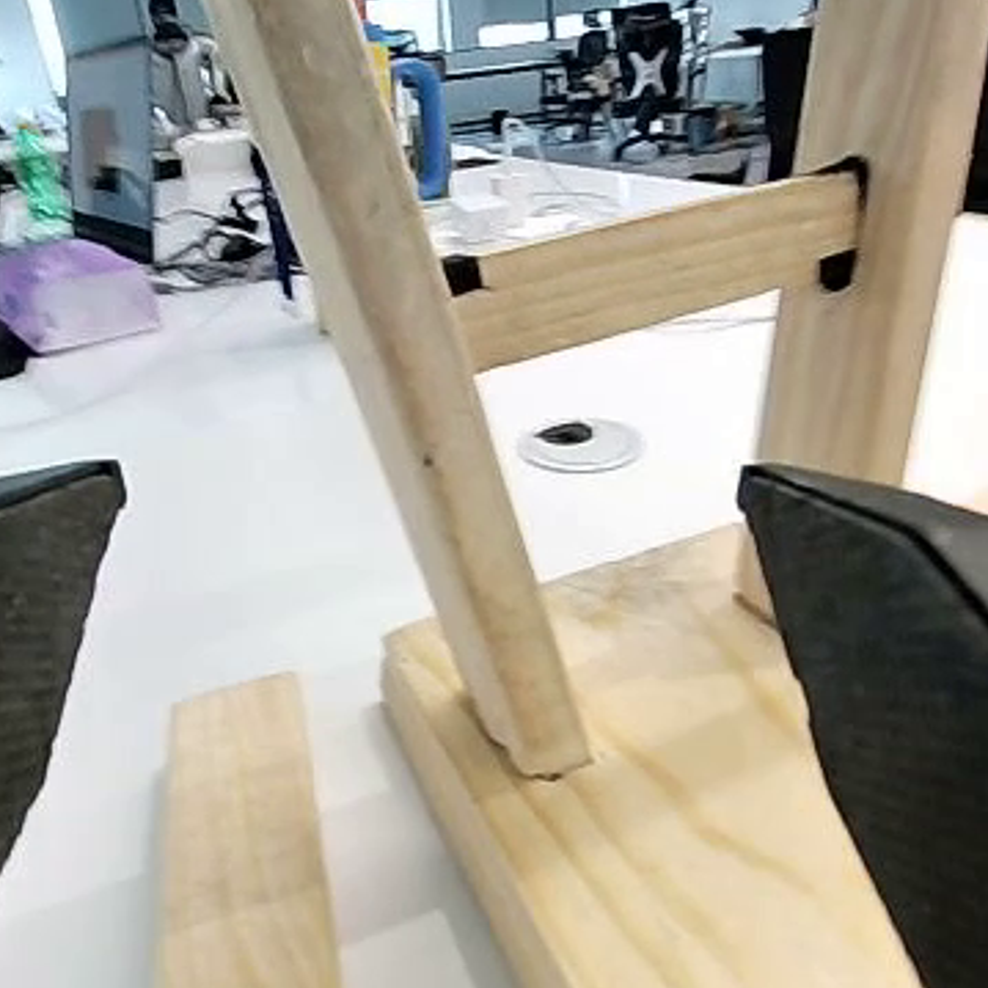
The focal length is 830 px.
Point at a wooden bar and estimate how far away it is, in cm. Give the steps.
Location: (551, 295)
Opposite edges: (649, 216), (673, 315)
Apparent size = √((673 - 649)² + (315 - 216)²) = 102 px
True size ≈ 2.3 cm
Depth = focal length × true size / apparent size = 830 × 2.3 / 102 = 18.7 cm
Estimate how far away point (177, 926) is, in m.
0.170
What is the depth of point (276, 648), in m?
0.280
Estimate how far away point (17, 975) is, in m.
0.182
